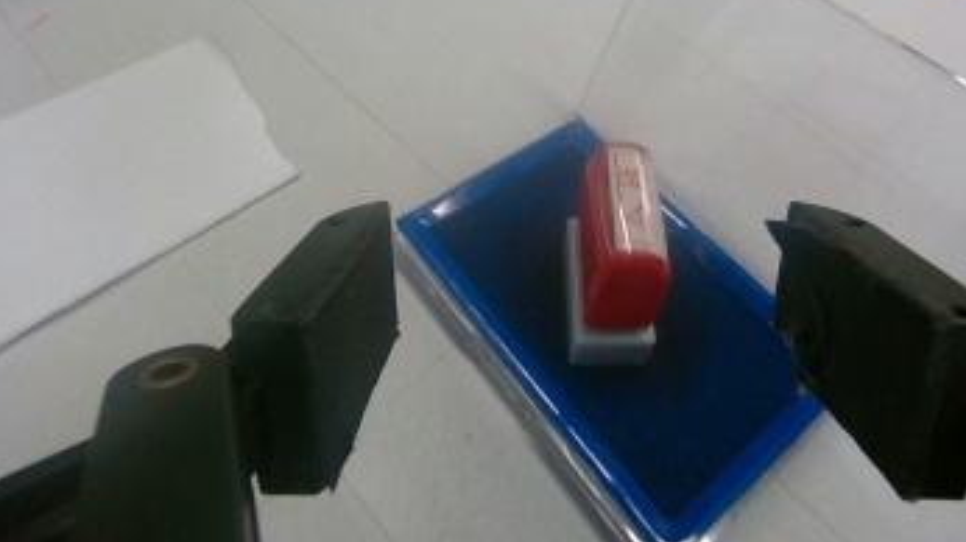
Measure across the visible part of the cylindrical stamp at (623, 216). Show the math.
True size ≈ 5.1 cm
Opposite edges: (621, 143), (628, 327)
Size in pixels = √((628 − 621)² + (327 − 143)²) = 184 px
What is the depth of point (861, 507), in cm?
17.9
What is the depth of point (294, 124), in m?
0.256
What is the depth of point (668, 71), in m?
0.236
